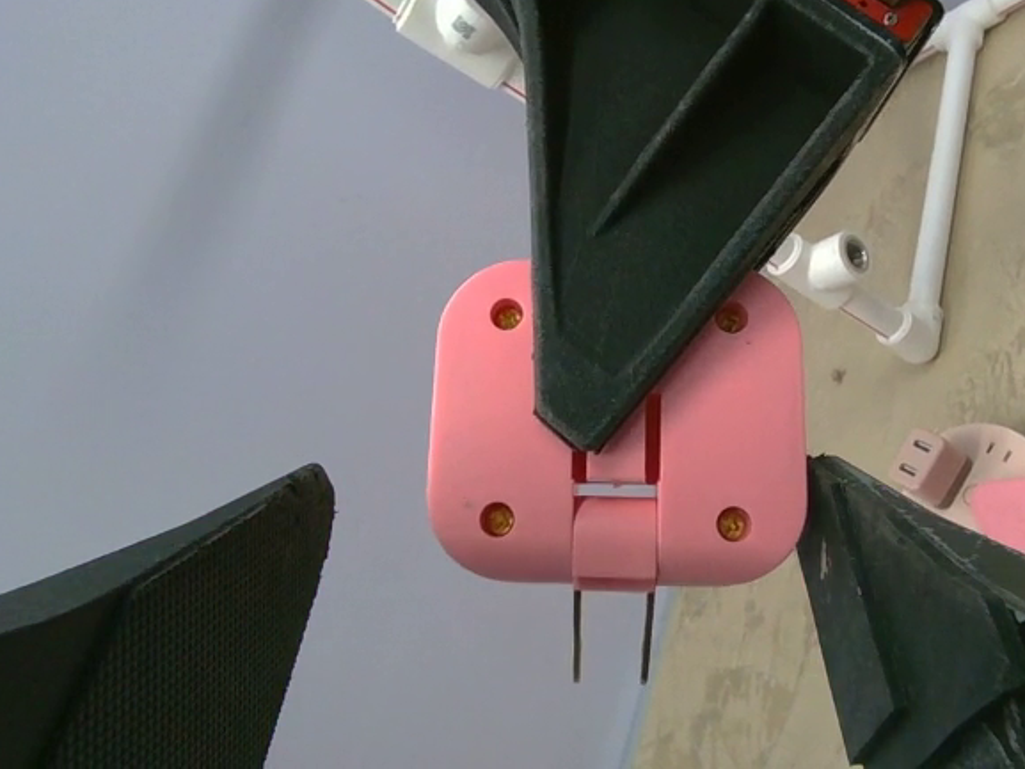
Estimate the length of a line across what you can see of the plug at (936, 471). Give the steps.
True size ≈ 4.5 cm
Endpoints: (901, 450), (958, 485)
Size in the image = √((958 - 901)² + (485 - 450)²) = 67 px
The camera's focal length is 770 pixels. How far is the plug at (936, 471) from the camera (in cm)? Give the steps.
Depth = focal length × true size / size in the image = 770 × 4.5 / 67 = 51.7 cm
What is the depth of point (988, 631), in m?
0.083
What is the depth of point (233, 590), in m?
0.107
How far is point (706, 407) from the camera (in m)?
0.133
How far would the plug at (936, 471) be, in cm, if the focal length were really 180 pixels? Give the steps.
Depth = focal length × true size / size in the image = 180 × 4.5 / 67 = 12.1 cm
